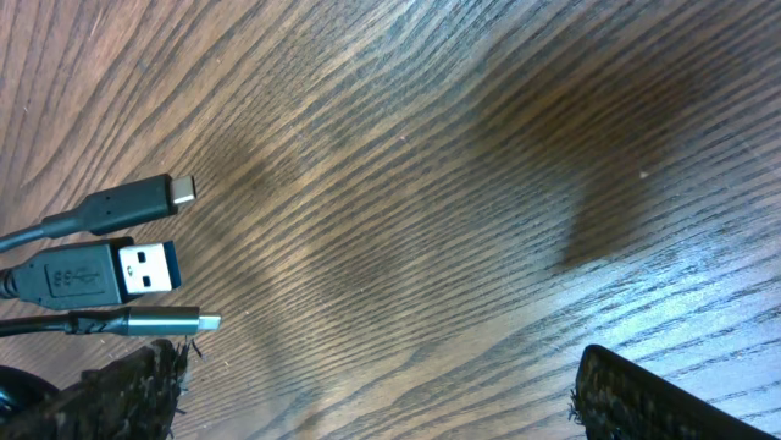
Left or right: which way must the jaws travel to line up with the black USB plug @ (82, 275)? Left!
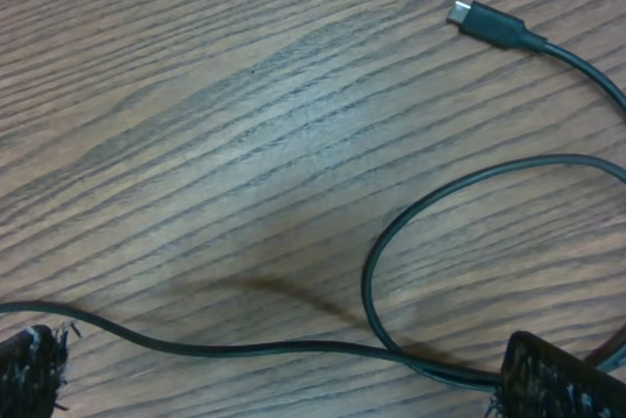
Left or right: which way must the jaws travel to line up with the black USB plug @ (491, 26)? Right!
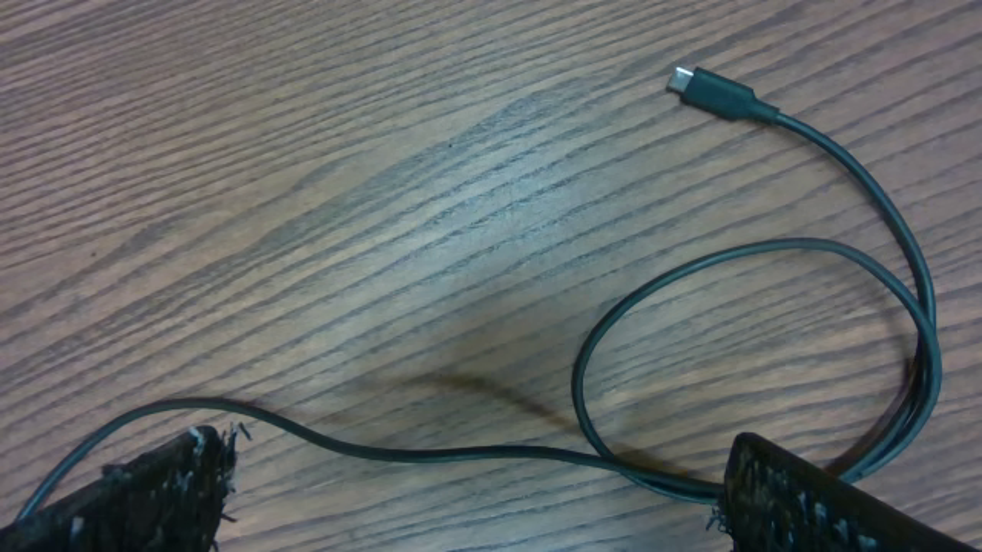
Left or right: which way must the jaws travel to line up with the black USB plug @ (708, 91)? Right!
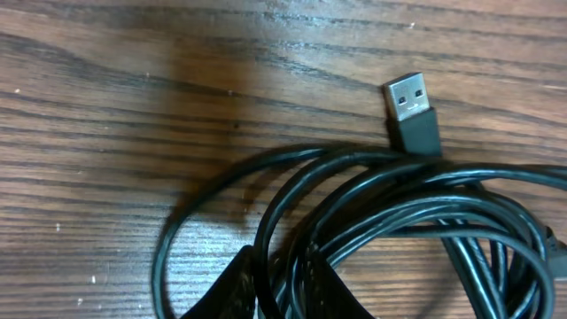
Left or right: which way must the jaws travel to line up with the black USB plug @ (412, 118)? Right!
